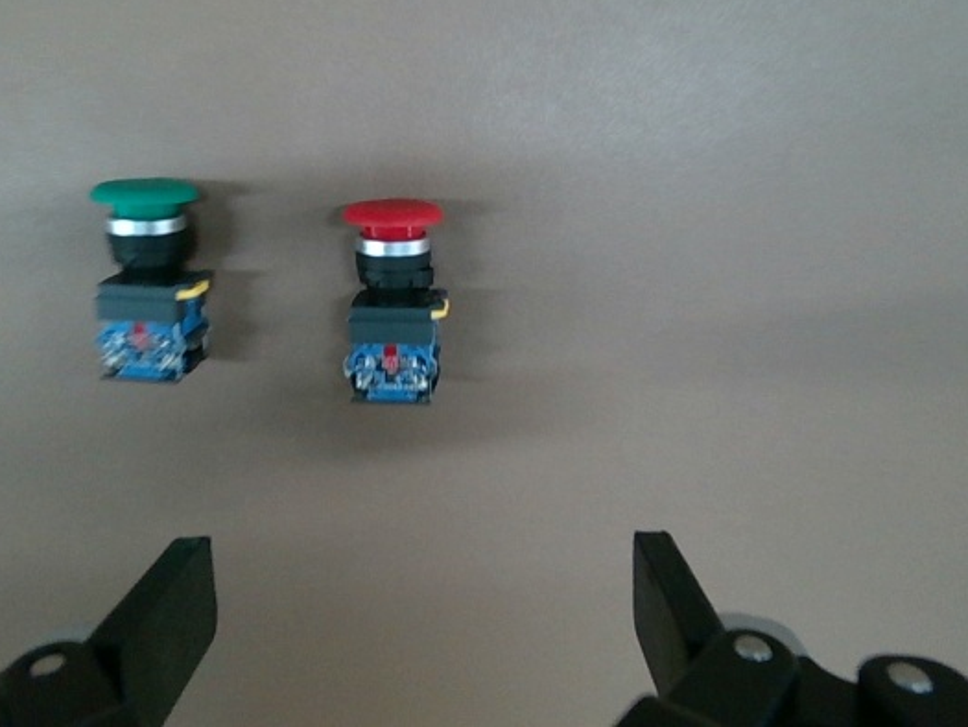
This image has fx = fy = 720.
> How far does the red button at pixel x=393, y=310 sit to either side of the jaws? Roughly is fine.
2 cm to the left
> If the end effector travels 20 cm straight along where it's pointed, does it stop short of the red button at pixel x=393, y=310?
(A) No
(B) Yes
A
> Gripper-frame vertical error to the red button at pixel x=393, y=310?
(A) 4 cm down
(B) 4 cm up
B
